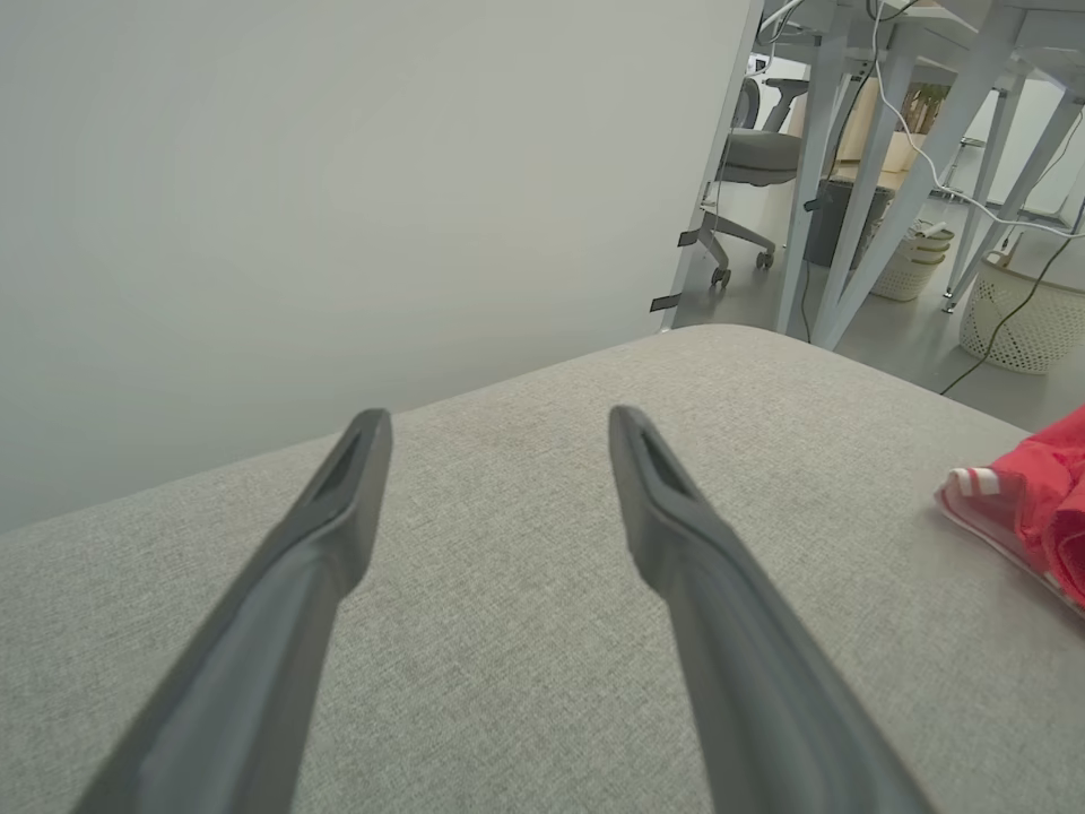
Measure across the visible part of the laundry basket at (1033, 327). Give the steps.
Actual span ≈ 23.1 cm
Endpoints: (1022, 372), (1046, 283)
Span in the image = √((1046 − 1022)² + (372 − 283)²) = 92 px
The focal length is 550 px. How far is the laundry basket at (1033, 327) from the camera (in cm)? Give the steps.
Depth = focal length × actual span / span in the image = 550 × 23.1 / 92 = 138.1 cm
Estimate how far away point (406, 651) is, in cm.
19.1
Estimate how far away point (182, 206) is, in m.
0.39
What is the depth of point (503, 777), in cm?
15.7
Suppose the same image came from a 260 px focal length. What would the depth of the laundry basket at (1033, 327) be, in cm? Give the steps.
Depth = focal length × actual span / span in the image = 260 × 23.1 / 92 = 65.3 cm
